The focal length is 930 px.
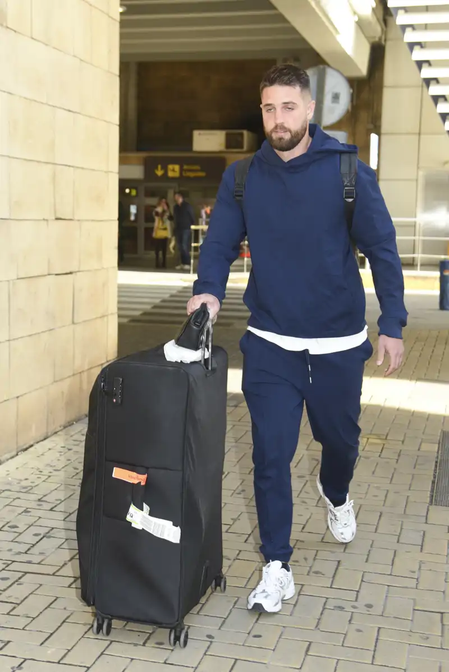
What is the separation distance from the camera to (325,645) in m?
3.33

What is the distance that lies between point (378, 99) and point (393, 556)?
820 inches

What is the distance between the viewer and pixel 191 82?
3028cm

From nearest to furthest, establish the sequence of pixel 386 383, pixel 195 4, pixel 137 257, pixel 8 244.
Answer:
1. pixel 8 244
2. pixel 386 383
3. pixel 195 4
4. pixel 137 257

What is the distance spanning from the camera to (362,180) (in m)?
3.48

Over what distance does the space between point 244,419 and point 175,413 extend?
4.07 m

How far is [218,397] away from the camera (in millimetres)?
3367

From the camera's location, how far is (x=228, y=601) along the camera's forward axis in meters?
3.70

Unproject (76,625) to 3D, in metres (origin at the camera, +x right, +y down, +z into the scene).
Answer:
(-0.55, 1.07, 3.45)

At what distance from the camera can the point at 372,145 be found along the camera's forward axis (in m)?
21.4

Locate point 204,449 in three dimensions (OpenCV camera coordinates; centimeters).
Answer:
(-7, 39, 324)

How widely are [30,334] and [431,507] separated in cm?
273

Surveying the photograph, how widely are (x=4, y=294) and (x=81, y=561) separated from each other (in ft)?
8.71

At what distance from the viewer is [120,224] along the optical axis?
2672cm

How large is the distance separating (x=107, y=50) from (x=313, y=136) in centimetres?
409

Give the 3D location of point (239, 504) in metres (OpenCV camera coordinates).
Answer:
(0.08, 0.90, 5.00)

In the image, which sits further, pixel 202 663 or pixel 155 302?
pixel 155 302

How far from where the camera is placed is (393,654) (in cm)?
328

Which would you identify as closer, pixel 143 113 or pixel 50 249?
pixel 50 249

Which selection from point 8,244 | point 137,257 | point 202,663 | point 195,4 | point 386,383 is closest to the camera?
point 202,663

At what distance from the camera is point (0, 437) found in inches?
224

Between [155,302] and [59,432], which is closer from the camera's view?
[59,432]

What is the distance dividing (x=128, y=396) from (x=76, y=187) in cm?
381
